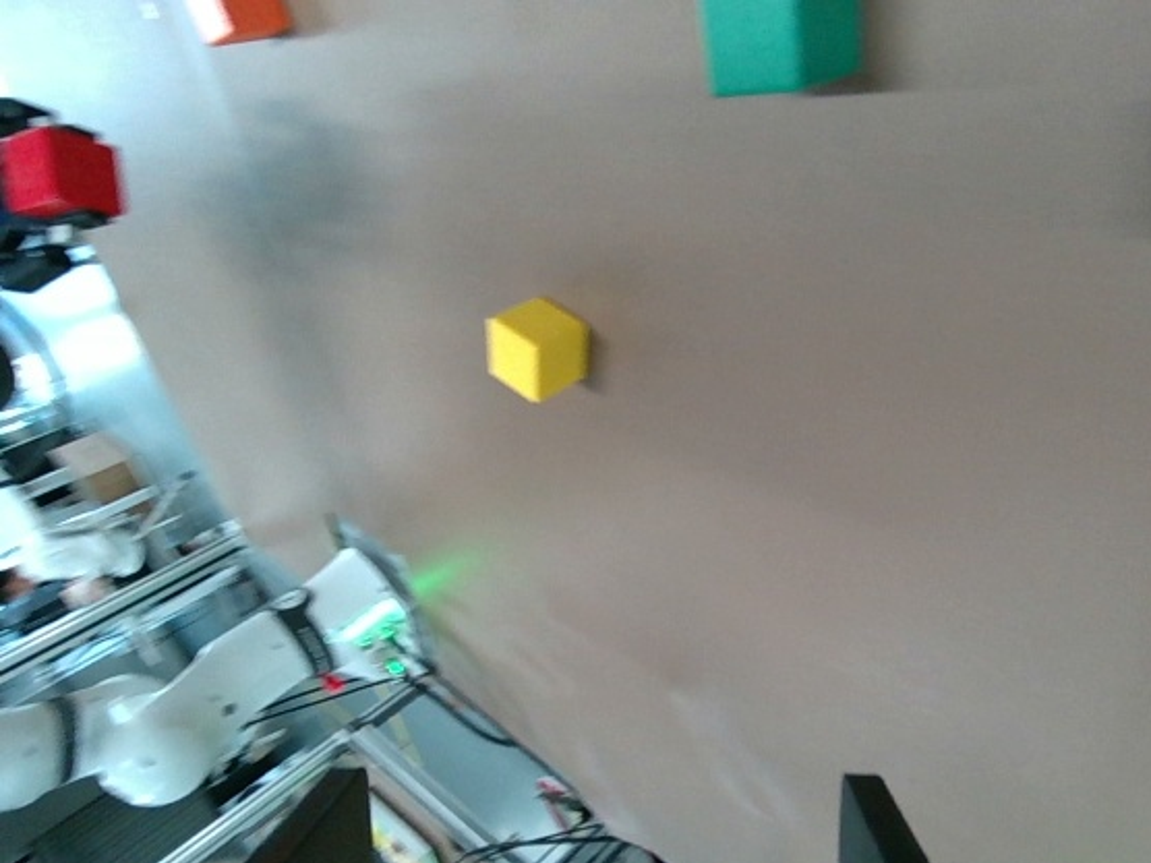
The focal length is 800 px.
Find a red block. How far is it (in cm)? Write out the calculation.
Location: (63, 185)
Opposite edges: (59, 126), (62, 215)
Apparent span = sqrt((62 - 59)**2 + (215 - 126)**2) = 89 px
True span ~ 5.9 cm
Distance = focal length * true span / apparent span = 800 * 5.9 / 89 = 53.0 cm
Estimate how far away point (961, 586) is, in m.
0.462
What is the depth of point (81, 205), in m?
0.549
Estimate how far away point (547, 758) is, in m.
1.038
